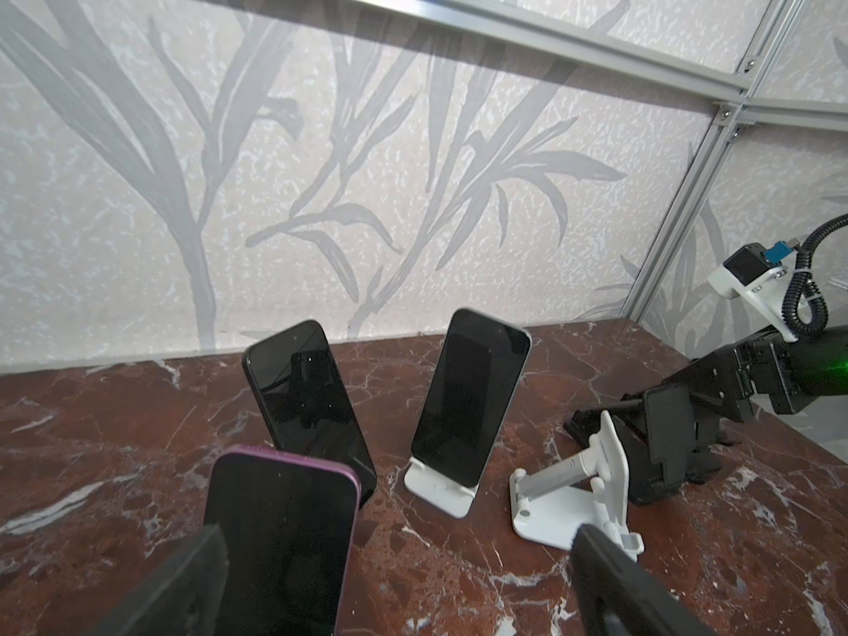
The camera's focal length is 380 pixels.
Query: Is the purple-edged phone at pixel (282,551) farther from the left or right edge of the photo?
Result: Right.
Query: Imagine wiping the image blank with a sideways stroke beginning at the left border. Does the purple-edged phone at pixel (282,551) vanish ahead of the centre point?
Result: Yes.
Query: Dragging both straight at the camera, does the black phone at pixel (305,406) reach it before the purple-edged phone at pixel (282,551)?
Result: No.
